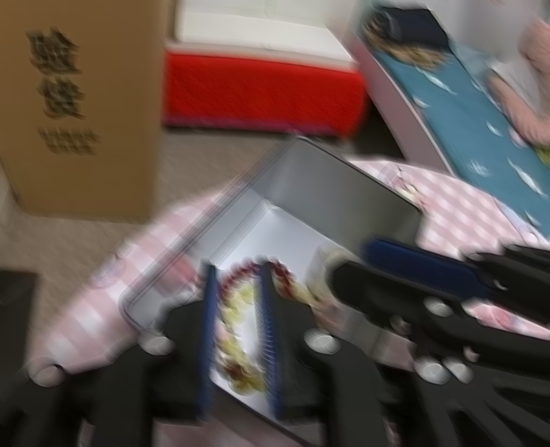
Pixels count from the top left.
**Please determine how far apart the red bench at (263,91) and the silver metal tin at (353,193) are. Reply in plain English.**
The distance is about 41.3 in.

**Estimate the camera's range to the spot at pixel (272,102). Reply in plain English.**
Somewhere near 47.6 in.

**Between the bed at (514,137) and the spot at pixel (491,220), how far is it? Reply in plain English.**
~45.7 in

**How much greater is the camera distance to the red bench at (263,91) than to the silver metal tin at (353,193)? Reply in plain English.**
About 37.4 in further away.

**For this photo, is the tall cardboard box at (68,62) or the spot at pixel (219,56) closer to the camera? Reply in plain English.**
Looks like the tall cardboard box at (68,62).

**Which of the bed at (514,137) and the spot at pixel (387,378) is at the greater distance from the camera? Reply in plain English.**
The bed at (514,137), it's more distant.

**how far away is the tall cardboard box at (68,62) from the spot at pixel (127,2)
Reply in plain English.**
I get 7.3 in.

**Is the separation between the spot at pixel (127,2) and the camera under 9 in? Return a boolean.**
false

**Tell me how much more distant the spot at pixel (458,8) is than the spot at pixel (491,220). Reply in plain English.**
By about 39.2 in.

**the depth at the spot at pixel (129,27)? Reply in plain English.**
Roughly 22.0 in.

